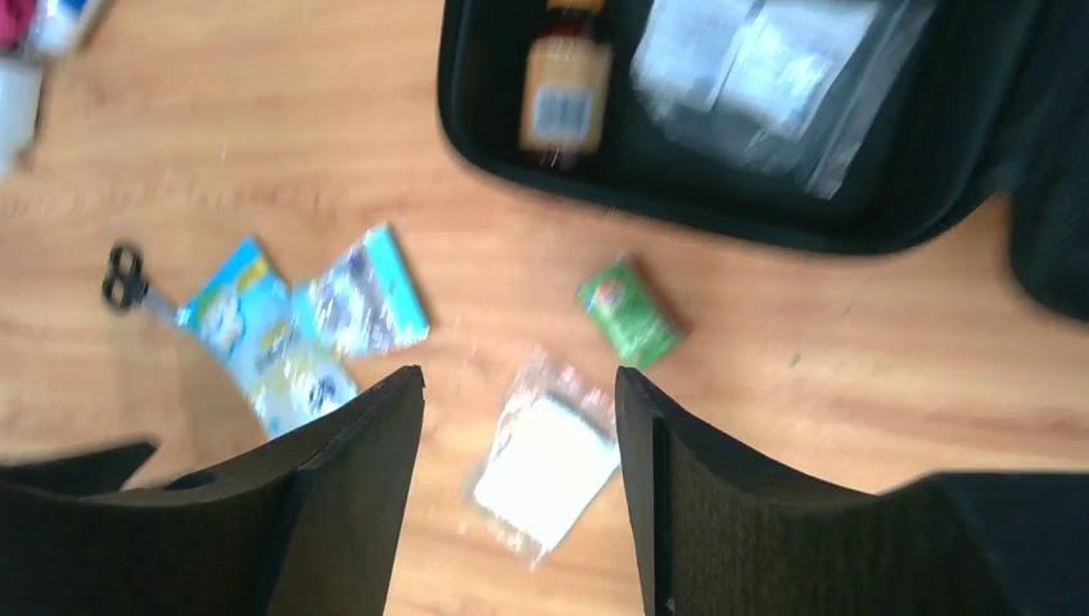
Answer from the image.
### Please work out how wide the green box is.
about 38 millimeters

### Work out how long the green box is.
about 59 millimeters

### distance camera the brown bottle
about 276 millimeters

